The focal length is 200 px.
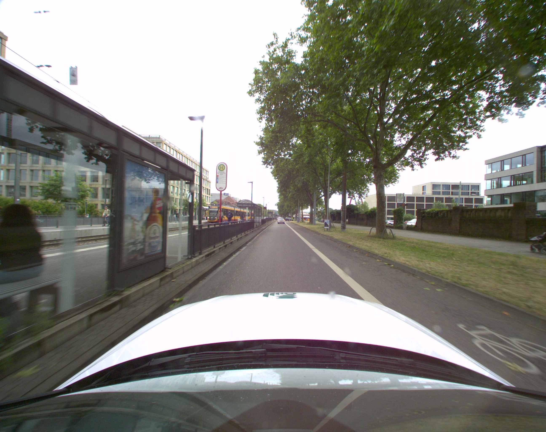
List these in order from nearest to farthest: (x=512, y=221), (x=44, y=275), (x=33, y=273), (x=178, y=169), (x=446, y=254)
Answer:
(x=33, y=273), (x=44, y=275), (x=178, y=169), (x=446, y=254), (x=512, y=221)

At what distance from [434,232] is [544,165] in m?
41.2

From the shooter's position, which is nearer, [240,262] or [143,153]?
[143,153]

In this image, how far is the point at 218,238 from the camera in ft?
28.0

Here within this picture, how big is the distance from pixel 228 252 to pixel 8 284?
6259mm

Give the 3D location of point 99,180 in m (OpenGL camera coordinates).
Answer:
(-40.59, 7.79, -46.66)

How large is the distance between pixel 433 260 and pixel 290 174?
76.4 ft

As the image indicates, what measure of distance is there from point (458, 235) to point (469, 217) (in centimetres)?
173

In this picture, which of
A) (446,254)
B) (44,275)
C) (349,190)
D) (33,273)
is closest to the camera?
(33,273)

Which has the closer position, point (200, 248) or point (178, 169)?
point (178, 169)

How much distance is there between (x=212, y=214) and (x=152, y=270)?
33025 mm

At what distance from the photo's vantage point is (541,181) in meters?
39.3

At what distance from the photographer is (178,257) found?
5.96m

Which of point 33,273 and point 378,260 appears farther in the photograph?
point 378,260

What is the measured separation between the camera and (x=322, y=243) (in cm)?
1183

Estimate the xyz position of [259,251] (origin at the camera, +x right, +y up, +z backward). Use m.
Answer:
(-0.81, -1.65, -9.41)

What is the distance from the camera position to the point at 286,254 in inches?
340

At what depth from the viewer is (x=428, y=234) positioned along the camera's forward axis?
1833cm

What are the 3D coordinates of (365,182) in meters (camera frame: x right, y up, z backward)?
(13.48, 4.85, -31.18)

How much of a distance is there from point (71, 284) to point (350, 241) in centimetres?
1173

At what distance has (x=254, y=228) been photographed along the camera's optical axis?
21288 millimetres

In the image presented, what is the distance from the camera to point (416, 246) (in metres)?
9.73

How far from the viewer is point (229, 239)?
1051 cm
